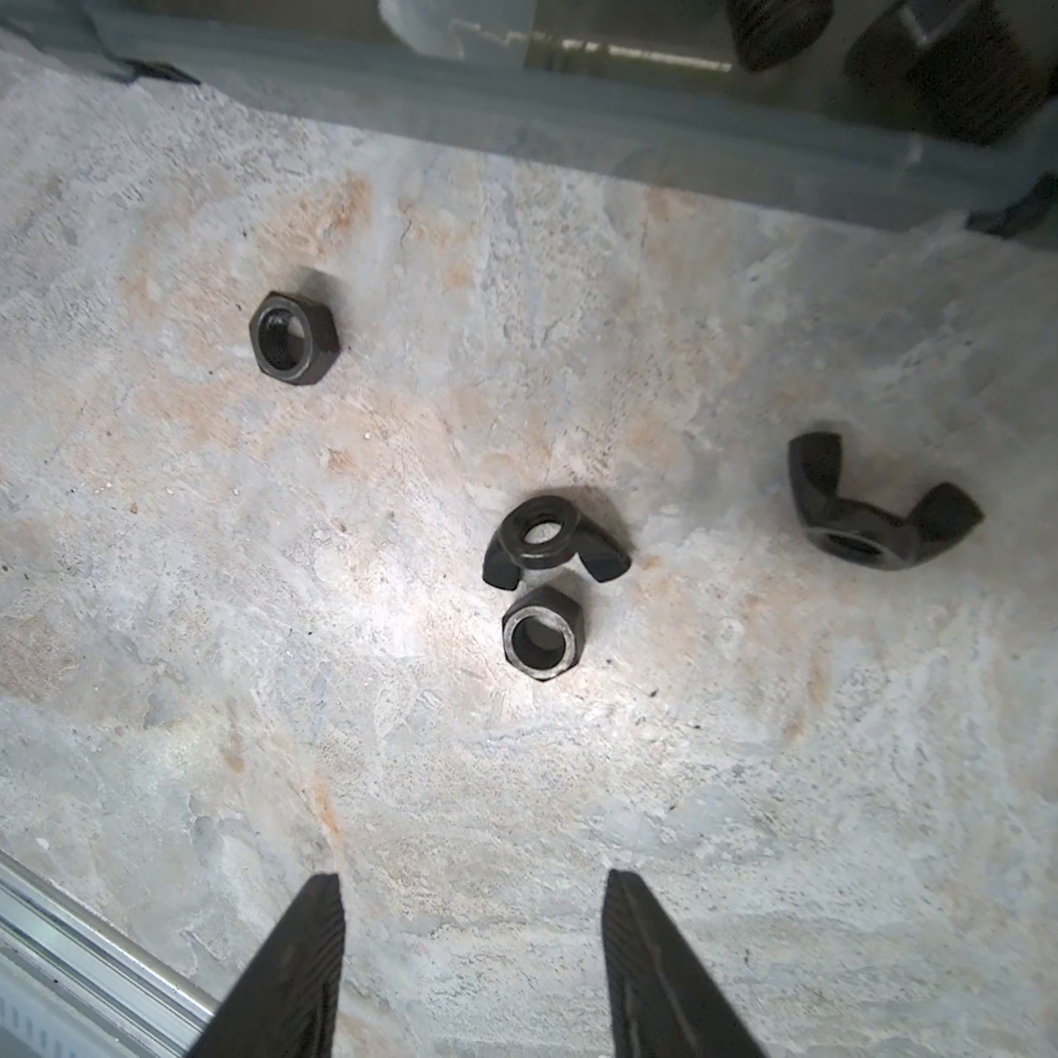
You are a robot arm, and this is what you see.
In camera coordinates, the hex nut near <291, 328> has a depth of 17 cm.
